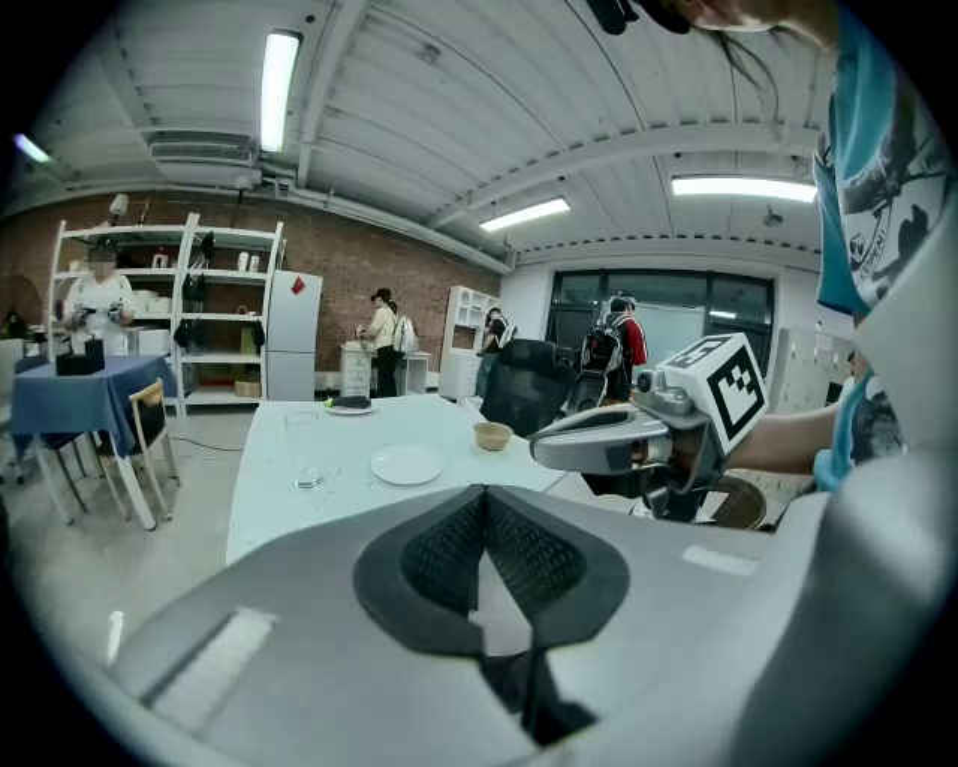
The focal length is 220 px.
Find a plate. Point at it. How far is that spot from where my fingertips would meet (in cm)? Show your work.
Where the fingertips would meet: pixel (498, 480), depth ≈ 11.0 cm
Plate: pixel (406, 466), depth ≈ 45.3 cm
Forward = object depth − fingertip depth = 45.3 − 11.0 = 34.3 cm
Right of the fingertips ≈ -17.2 cm
Down from the fingertips ≈ 13.9 cm
Total distance = √(forward² + right² + down²) = √(34.3² + (-17.2)² + 13.9²) = 40.8 cm
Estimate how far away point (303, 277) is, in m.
1.885
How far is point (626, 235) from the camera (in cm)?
264.7
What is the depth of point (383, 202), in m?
2.659
